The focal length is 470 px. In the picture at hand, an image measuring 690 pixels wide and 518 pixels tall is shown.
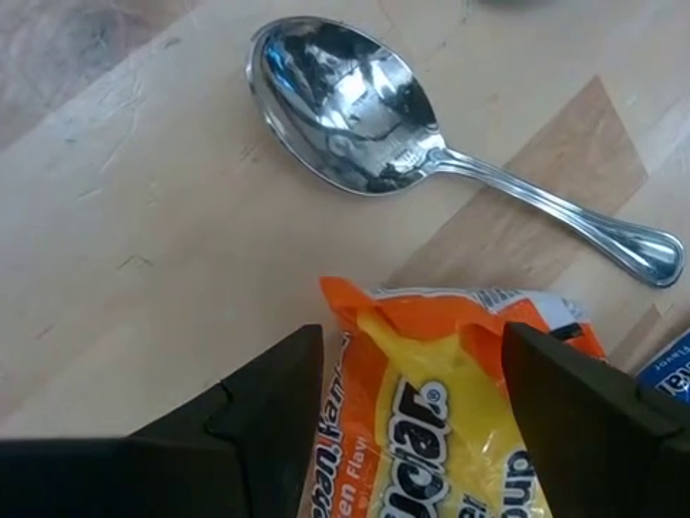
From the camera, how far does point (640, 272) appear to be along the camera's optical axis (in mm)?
172

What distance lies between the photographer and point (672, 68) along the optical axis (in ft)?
0.55

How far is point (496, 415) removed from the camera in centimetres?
9.8

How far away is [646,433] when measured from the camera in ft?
0.19

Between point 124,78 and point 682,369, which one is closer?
point 124,78

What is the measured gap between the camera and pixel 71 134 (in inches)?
4.34

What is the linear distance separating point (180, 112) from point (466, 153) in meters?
0.08

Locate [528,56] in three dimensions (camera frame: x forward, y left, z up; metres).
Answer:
(0.146, -0.059, 0.065)

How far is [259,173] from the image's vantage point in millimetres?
124

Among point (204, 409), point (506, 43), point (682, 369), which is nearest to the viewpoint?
point (204, 409)

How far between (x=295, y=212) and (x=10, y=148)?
0.07 metres

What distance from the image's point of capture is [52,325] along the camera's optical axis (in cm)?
11.4

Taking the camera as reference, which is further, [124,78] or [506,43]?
[506,43]

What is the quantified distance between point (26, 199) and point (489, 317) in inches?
4.40

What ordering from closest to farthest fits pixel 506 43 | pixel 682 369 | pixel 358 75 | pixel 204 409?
1. pixel 204 409
2. pixel 358 75
3. pixel 506 43
4. pixel 682 369

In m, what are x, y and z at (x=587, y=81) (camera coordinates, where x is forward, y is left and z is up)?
(0.154, -0.084, 0.061)

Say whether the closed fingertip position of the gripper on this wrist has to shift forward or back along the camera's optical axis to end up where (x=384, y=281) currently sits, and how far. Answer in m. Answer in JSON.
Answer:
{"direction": "forward", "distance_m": 0.031}

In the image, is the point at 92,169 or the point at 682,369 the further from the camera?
the point at 682,369

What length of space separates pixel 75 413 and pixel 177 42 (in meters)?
0.09

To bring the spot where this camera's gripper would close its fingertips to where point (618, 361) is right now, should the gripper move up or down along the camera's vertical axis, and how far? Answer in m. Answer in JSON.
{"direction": "down", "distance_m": 0.021}

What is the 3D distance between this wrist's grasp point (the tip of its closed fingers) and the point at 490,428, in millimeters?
24

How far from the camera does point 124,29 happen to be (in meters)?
0.11

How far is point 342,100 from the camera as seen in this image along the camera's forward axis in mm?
107

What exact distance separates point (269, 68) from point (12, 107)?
2.26 inches

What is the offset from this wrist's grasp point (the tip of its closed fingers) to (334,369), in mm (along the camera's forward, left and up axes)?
(29, 21, -12)

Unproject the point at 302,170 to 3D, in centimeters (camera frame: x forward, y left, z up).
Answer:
(12.8, 1.1, 2.4)

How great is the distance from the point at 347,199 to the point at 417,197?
0.87 inches
